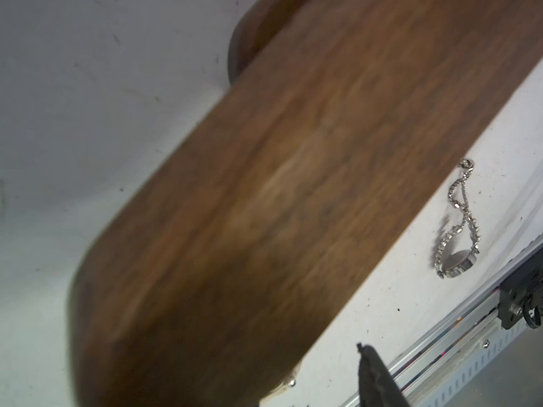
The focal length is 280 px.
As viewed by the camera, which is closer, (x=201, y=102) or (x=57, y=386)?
(x=201, y=102)

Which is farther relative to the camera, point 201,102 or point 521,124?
point 521,124

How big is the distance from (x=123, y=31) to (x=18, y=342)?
0.116m

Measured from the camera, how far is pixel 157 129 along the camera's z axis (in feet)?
0.372

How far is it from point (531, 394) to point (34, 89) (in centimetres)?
72.4

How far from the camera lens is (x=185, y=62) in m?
0.108

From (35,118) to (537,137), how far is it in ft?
1.018

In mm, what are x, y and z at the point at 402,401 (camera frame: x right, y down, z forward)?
(33, 46, 66)

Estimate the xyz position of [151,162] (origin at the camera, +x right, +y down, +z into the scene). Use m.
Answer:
(-0.045, -0.015, 0.117)

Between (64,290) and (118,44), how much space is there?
0.089 m

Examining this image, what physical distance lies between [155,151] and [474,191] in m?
0.213

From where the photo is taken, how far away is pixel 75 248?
119 mm

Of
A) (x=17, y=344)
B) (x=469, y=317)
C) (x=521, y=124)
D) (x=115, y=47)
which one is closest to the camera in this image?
(x=115, y=47)

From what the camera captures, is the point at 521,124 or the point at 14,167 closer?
the point at 14,167

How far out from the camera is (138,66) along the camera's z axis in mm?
105

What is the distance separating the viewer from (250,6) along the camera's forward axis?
10.8cm

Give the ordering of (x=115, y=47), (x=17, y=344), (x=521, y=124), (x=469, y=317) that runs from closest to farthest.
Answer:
(x=115, y=47), (x=17, y=344), (x=521, y=124), (x=469, y=317)

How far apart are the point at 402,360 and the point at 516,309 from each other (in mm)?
158

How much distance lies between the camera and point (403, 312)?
211 millimetres

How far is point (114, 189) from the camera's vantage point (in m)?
0.116

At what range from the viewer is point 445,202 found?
186 mm

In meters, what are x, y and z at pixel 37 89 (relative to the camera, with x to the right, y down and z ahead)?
(-0.071, -0.033, 0.099)

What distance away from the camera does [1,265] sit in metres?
0.113
